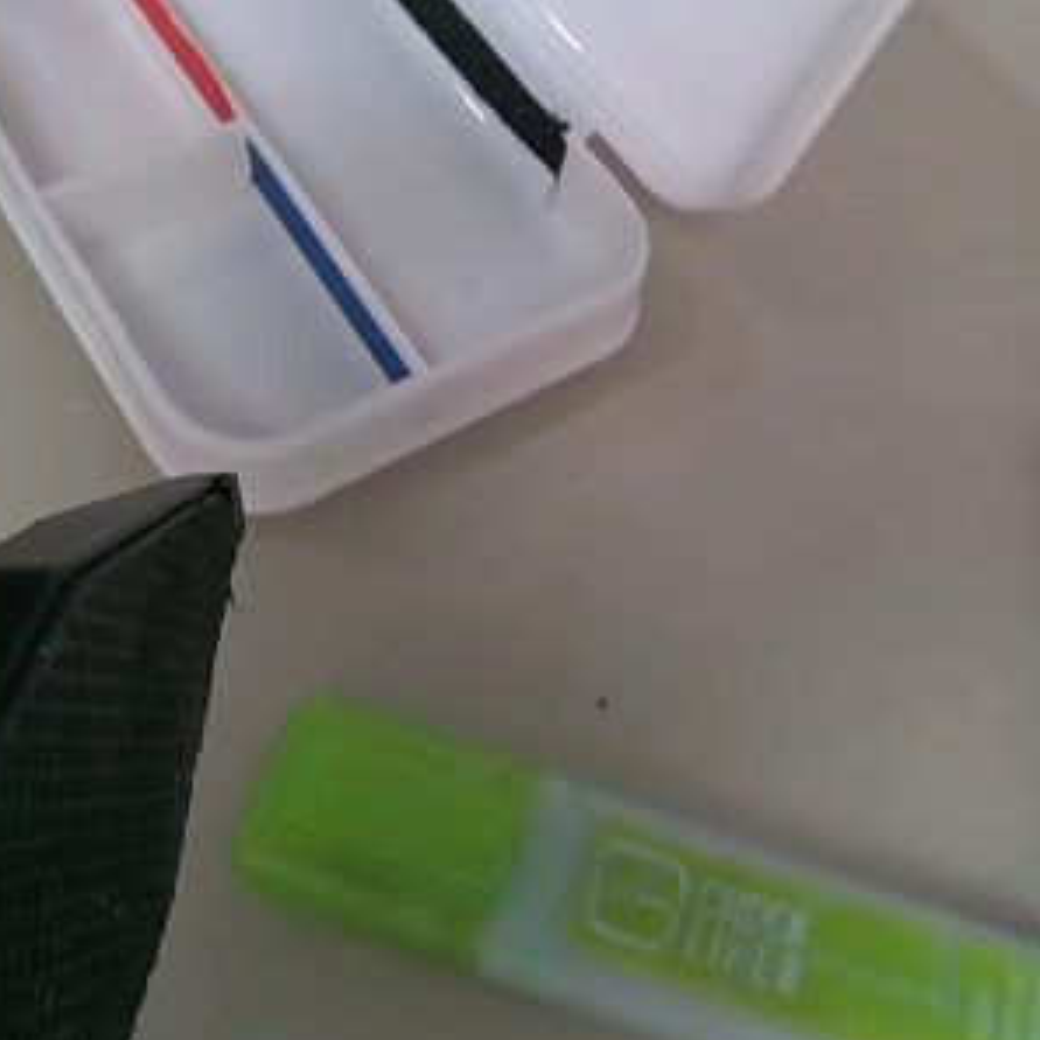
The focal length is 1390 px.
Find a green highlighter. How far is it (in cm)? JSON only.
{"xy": [565, 894], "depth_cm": 18.1}
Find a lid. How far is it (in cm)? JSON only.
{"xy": [386, 824], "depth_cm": 18.0}
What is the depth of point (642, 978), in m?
0.178
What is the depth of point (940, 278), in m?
0.259
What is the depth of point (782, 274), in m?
0.253
